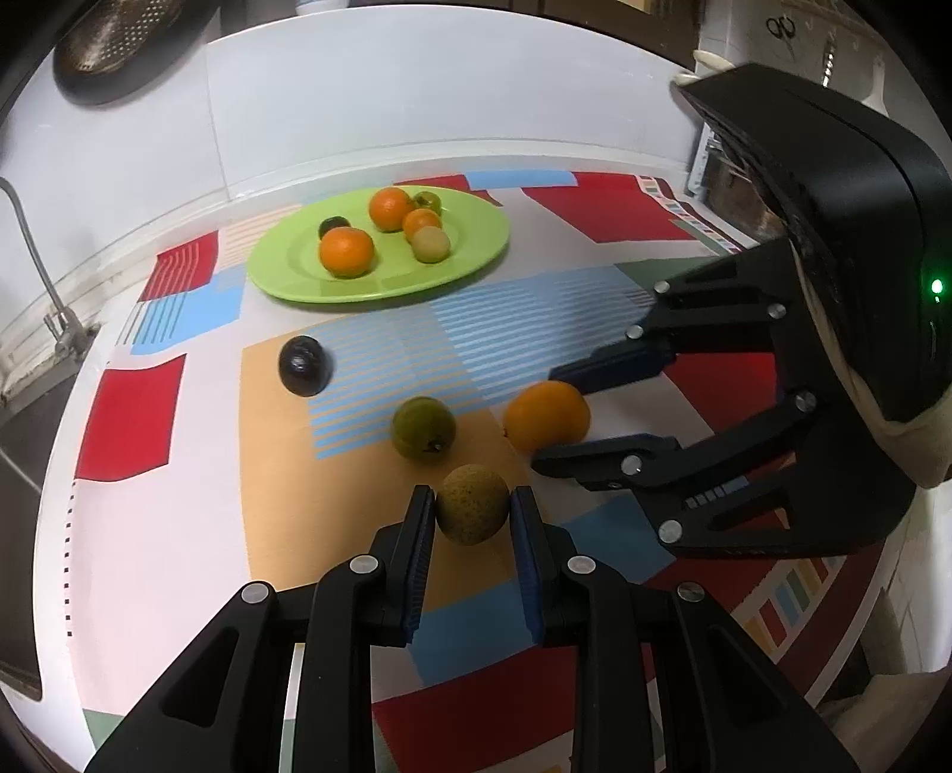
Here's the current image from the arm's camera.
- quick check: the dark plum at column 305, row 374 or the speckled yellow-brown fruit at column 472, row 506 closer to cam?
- the speckled yellow-brown fruit
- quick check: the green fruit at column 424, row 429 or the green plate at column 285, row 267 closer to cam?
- the green fruit
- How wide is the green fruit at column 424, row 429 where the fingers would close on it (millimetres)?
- 27 millimetres
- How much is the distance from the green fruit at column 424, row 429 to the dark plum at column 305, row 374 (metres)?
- 0.072 metres
